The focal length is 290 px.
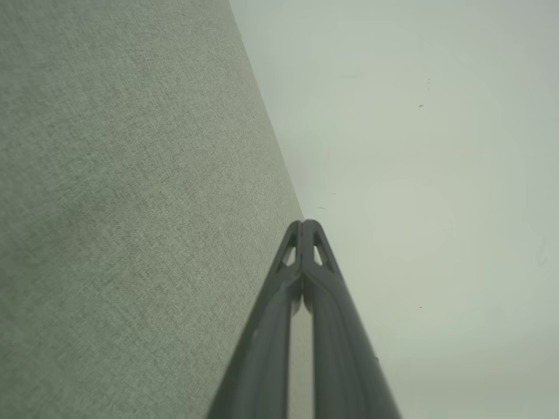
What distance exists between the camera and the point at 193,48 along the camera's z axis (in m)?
0.28

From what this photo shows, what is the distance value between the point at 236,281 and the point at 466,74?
0.56m

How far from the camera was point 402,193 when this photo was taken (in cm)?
63.6

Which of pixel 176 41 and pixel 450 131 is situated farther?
pixel 450 131

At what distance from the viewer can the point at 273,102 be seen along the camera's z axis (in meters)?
0.59

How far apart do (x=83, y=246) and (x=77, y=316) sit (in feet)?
0.11

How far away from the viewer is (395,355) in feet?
2.97

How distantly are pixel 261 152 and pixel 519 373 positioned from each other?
1144 millimetres

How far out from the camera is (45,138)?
0.14m

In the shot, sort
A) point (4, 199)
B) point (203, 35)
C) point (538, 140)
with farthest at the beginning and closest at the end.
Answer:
point (538, 140) → point (203, 35) → point (4, 199)

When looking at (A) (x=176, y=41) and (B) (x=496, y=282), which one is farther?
(B) (x=496, y=282)

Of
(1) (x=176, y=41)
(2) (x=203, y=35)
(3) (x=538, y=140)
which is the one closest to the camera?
(1) (x=176, y=41)

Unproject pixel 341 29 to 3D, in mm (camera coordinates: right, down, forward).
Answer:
(113, -324, 509)

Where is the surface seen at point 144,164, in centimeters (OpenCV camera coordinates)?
(-8.6, -2.9, 18.8)

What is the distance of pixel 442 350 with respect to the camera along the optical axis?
861 mm

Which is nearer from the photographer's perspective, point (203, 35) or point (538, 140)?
point (203, 35)

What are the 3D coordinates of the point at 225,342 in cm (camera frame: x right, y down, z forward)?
(-4.3, 10.7, 22.5)

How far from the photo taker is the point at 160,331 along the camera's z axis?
17.4cm

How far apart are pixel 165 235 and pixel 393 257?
65.9 centimetres

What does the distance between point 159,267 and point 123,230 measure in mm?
33

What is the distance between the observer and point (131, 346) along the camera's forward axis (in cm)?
15.6

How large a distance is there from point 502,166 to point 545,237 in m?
0.22

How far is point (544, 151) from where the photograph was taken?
53.0 centimetres
